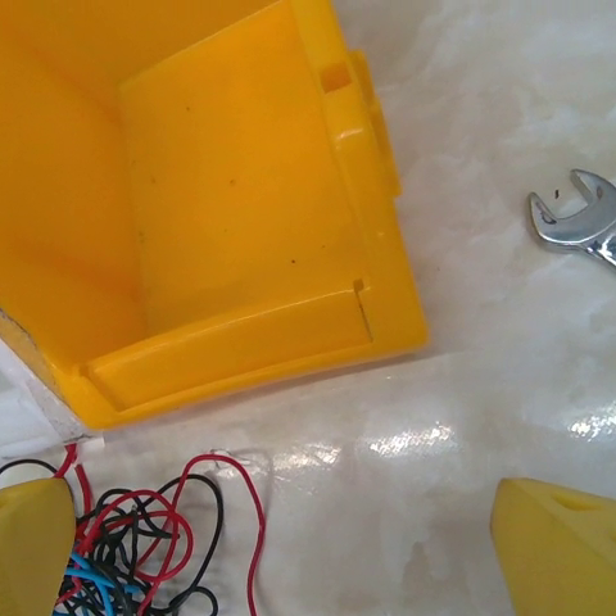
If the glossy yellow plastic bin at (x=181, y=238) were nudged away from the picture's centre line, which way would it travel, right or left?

left

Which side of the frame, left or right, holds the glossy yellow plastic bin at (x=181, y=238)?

left

